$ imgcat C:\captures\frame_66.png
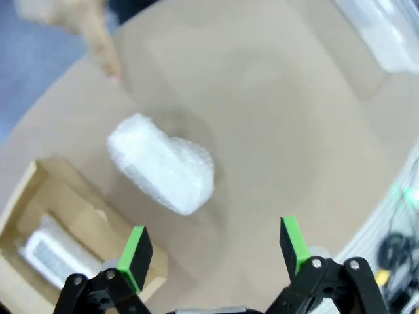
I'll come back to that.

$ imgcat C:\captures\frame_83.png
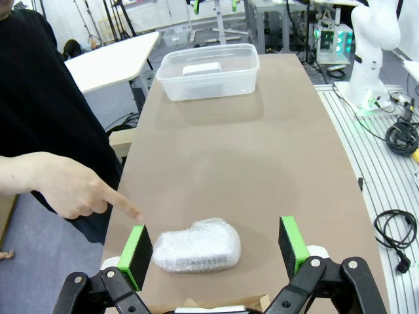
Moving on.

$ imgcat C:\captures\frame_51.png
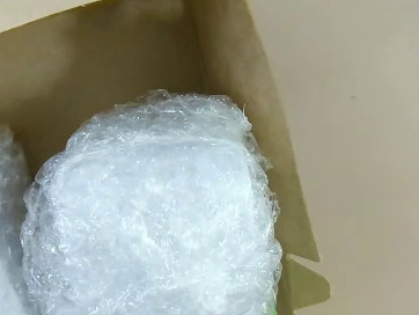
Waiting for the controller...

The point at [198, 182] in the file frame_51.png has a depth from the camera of 0.094 metres.
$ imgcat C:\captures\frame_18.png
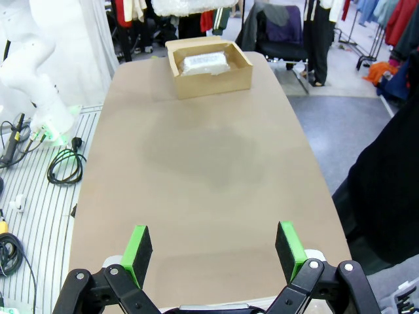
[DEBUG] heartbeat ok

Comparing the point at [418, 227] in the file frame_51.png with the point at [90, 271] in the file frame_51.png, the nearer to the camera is the point at [90, 271] in the file frame_51.png.
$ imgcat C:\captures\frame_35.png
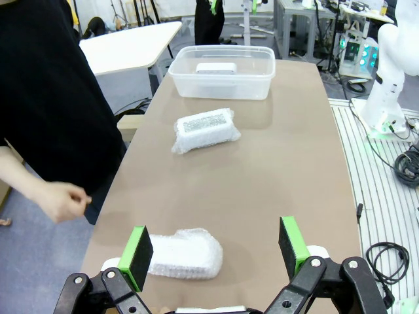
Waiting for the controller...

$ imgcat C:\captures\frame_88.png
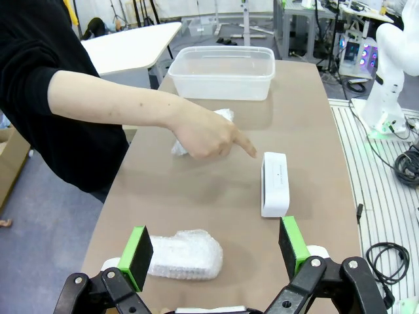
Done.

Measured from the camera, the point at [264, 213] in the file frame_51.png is 0.098 metres away.
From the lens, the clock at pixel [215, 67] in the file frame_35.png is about 0.741 metres away.
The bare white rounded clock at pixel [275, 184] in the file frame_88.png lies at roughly 0.456 metres from the camera.
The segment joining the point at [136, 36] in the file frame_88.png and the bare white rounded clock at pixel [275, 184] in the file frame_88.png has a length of 1.267 metres.
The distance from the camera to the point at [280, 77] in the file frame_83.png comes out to 0.794 metres.
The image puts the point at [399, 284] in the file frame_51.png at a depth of 0.246 metres.
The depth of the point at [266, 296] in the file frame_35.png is 0.384 metres.
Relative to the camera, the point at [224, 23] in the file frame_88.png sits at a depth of 3.590 metres.
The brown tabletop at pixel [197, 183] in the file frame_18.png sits 0.536 metres from the camera.
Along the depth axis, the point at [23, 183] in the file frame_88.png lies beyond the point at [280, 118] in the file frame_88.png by 1.182 metres.
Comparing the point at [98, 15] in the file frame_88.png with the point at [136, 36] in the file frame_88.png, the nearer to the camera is the point at [136, 36] in the file frame_88.png.
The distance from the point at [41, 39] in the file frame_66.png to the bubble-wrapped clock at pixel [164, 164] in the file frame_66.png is 1.513 metres.
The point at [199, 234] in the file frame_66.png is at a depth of 0.382 metres.
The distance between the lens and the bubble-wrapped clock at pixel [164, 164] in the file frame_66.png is 0.289 metres.
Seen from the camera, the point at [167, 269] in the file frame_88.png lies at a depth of 0.366 metres.
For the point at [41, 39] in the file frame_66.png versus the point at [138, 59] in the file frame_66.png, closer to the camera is the point at [138, 59] in the file frame_66.png.
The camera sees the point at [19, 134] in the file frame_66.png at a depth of 0.319 metres.
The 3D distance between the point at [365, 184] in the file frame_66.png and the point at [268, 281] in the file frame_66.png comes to 0.285 metres.
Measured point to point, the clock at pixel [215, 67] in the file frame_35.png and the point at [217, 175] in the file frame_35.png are 0.383 metres apart.
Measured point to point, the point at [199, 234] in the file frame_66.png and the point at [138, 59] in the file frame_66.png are 0.304 metres apart.
